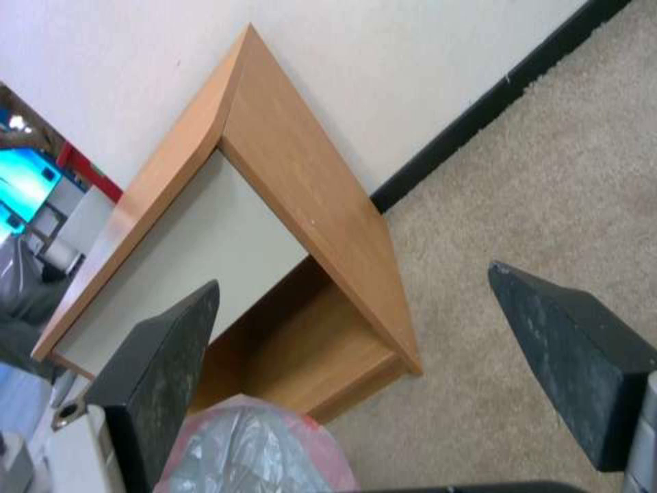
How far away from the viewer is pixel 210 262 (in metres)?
0.423

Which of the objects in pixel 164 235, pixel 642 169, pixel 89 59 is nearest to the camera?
pixel 164 235

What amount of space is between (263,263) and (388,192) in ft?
1.450

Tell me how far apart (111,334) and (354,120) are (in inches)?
20.67

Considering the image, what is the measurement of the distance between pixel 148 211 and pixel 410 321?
457mm

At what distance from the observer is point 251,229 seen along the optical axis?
403 millimetres

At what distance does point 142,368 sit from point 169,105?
685 millimetres

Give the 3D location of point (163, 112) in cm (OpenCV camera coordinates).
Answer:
(-33.4, -20.2, 66.8)

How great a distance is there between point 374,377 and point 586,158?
0.453 metres

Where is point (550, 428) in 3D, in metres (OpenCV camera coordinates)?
(0.279, 0.172, 0.418)

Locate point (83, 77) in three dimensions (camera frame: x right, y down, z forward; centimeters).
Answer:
(-46.8, -24.1, 62.5)

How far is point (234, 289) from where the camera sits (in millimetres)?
450

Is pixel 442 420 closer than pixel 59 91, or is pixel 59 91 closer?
pixel 442 420

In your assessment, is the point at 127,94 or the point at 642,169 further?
the point at 127,94

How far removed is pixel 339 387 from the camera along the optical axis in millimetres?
585

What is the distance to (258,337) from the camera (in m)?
0.813

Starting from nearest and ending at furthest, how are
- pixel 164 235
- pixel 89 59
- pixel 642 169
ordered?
pixel 164 235 → pixel 642 169 → pixel 89 59

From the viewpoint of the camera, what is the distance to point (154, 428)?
82 mm

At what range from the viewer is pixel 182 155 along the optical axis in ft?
1.196

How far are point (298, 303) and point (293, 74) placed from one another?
371 millimetres

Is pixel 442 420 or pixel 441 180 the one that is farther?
pixel 441 180

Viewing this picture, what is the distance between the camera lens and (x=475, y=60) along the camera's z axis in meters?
0.674

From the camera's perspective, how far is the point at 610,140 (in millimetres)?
543
